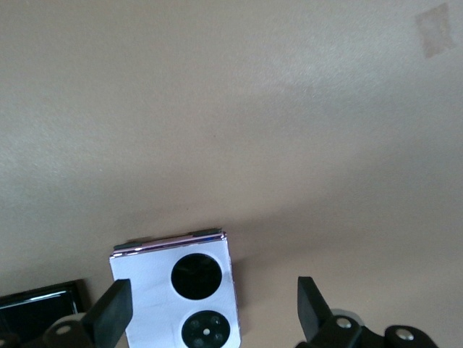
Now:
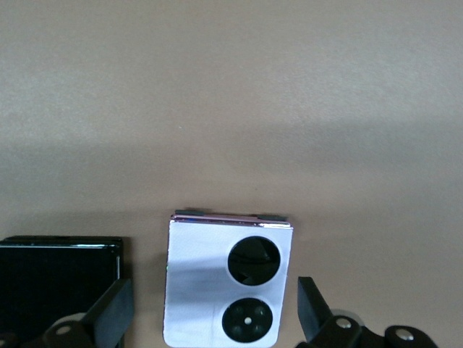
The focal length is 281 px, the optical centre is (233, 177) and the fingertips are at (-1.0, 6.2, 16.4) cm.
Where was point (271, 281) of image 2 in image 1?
[218, 291]
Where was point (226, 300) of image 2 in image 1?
[180, 317]
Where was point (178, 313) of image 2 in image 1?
[140, 339]
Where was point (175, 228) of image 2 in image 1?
[115, 263]
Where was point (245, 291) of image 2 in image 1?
[196, 305]
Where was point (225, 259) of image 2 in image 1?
[169, 281]
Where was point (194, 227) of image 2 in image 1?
[133, 258]
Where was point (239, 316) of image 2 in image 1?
[196, 329]
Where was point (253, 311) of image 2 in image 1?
[209, 322]
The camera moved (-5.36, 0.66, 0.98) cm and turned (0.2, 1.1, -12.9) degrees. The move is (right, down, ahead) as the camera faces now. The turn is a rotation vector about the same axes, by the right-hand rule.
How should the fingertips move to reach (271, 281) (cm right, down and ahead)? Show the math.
Match in image 1: (218, 291)
Lens distortion: small
Without the rotation = (218, 291) rotated by (-0.2, -1.1, 12.9) degrees = (187, 286)
Disparity in x = 187 - 271 = -84 px
Pixels from centre = 187 - 233 = -46 px
Depth = (focal length * move right - pixels from centre * move ahead) / disparity = (281 * (-5.36) - (-46) * 0.98) / (-84) = (-1506.16 - (-45.08)) / (-84) = -1461.08 / (-84) = 17.4 cm
Right of the camera = (x - centre x) * depth / focal length = (271 - 233) * 17.4 / 281 = 2.4 cm
Down from the camera = (y - centre y) * depth / focal length = (281 - 177) * 17.4 / 281 = 6.4 cm
Offset = (right, down, depth) - fingertips = (2.4, 6.4, 17.4) - (-1.0, 6.2, 16.4) = (3.4, 0.2, 1.0) cm
If I closed now, would that point be between the fingertips? maybe
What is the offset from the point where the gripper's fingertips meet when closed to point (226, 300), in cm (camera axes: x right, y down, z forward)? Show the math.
Match in image 1: (180, 317)
Lens distortion: small
Without the rotation = (180, 317) rotated by (-0.2, -1.1, 12.9) degrees = (144, 303)
Disparity in x = 144 - 226 = -82 px
Pixels from centre = 144 - 233 = -89 px
Depth = (focal length * move right - pixels from centre * move ahead) / disparity = (281 * (-5.36) - (-89) * 0.98) / (-82) = (-1506.16 - (-87.22)) / (-82) = -1418.94 / (-82) = 17.3 cm
Right of the camera = (x - centre x) * depth / focal length = (226 - 233) * 17.3 / 281 = -0.4 cm
Down from the camera = (y - centre y) * depth / focal length = (300 - 177) * 17.3 / 281 = 7.6 cm
Offset = (right, down, depth) - fingertips = (-0.4, 7.6, 17.3) - (-1.0, 6.2, 16.4) = (0.6, 1.4, 0.9) cm
If I closed now, would that point be between the fingertips? maybe
